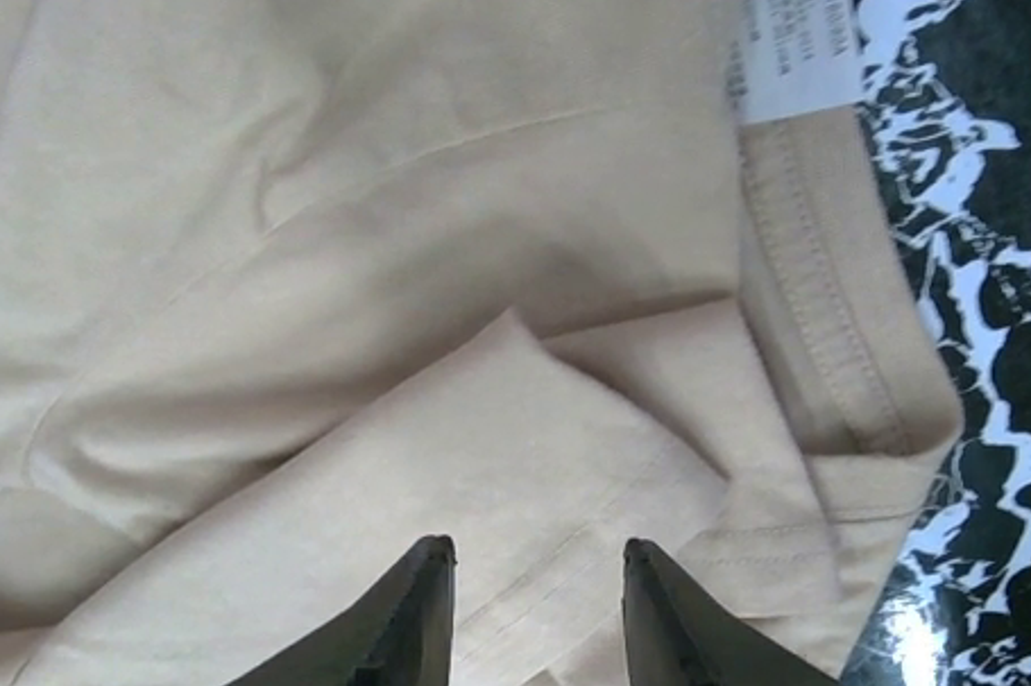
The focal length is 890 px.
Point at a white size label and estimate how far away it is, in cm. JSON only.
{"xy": [794, 57], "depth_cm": 16.2}
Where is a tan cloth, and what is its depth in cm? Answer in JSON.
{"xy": [270, 238], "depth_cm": 20.1}
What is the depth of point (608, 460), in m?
0.196
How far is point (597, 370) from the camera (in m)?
0.197
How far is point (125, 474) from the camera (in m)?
0.237
